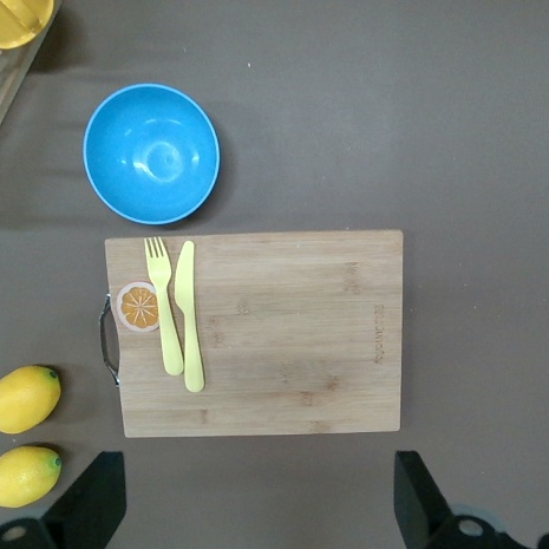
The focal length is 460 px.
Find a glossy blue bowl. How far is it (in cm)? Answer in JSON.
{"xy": [150, 141], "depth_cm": 48.2}
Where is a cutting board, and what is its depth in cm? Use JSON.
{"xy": [300, 307], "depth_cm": 51.7}
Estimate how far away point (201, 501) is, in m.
0.572
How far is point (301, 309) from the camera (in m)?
0.517
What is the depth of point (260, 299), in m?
0.515
